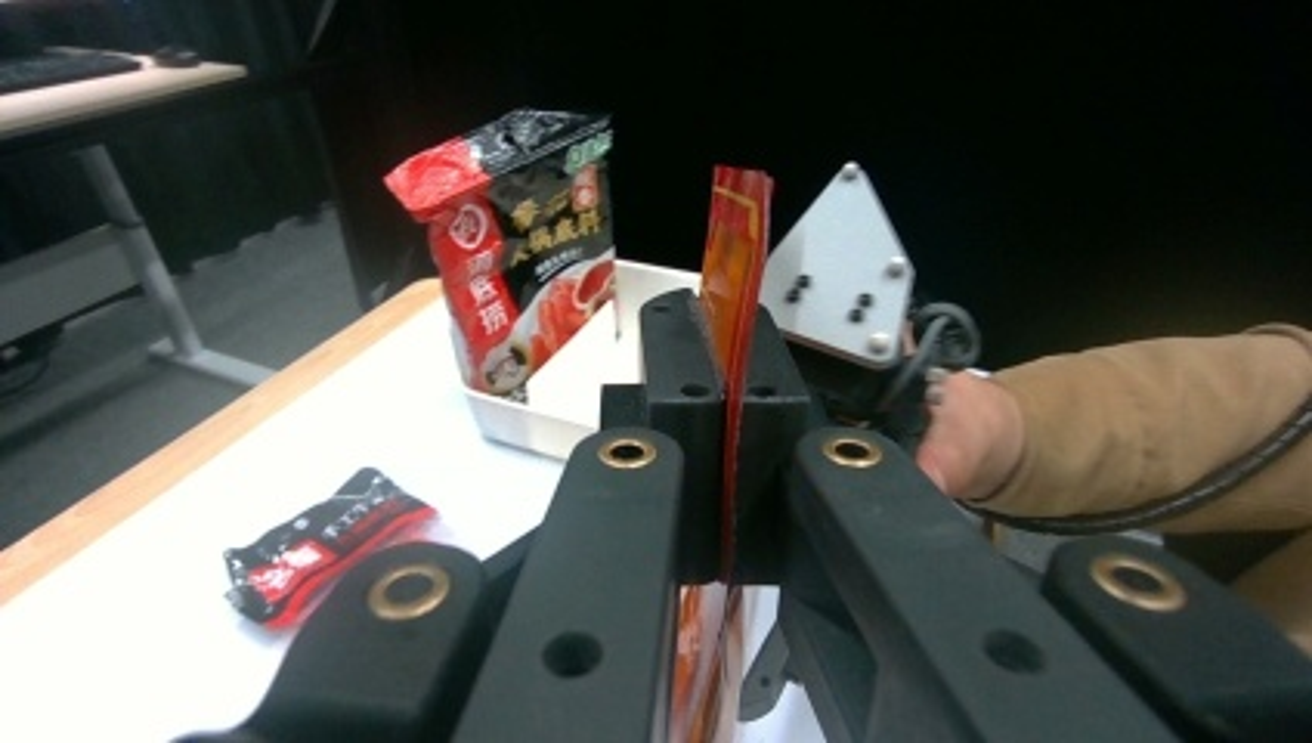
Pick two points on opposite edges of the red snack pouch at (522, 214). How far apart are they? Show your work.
Physical span ≈ 15.5 cm
Opposite edges: (486, 125), (571, 335)
Apparent span = sqrt((571 - 486)^2 + (335 - 125)^2) = 227 px
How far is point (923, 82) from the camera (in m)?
0.822
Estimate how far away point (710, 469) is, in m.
0.088
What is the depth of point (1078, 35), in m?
0.723
